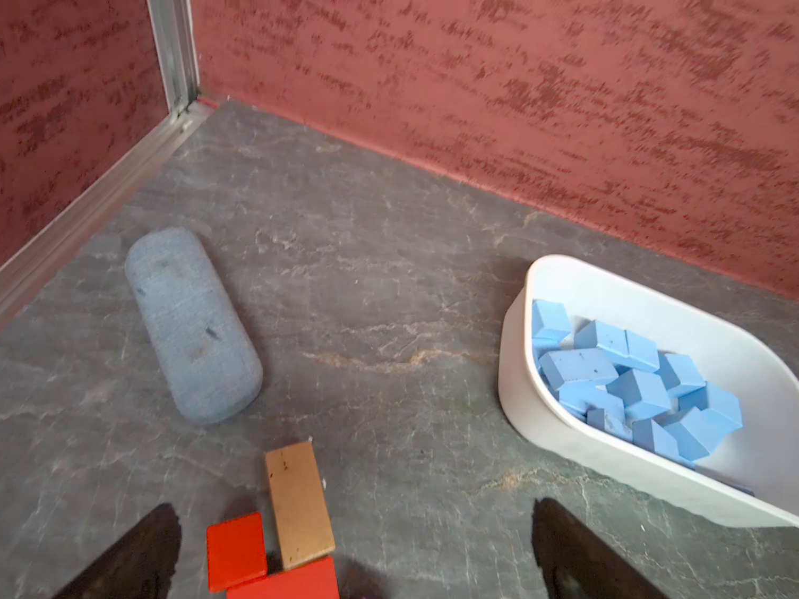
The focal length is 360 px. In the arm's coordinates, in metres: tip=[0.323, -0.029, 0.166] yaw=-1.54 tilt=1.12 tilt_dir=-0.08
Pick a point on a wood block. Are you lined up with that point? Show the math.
Wood block: at (299, 502)
Going straight down, the gripper lands at: (306, 560)
Offset right in the picture: about -0.007 m
Offset up in the picture: about 0.027 m
Picture right, in the arm's axes = (cos(yaw), sin(yaw)) = (cos(-1.54), sin(-1.54)) = (0.031, -1.000)
Picture up, in the arm's axes = (-sin(yaw), cos(yaw)) = (1.000, 0.031)
Move = offset right * picture right + offset up * picture up = -0.007 * (0.031, -1.000) + 0.027 * (1.000, 0.031) = (0.027, 0.008) m
Target = tip + move = (0.323, -0.029) + (0.027, 0.008) = (0.350, -0.021) m
Length of the move = sqrt(0.027^2 + 0.008^2) = 0.028 m
Lined up (within 0.02 m)? 0.028 >= 0.02, so no
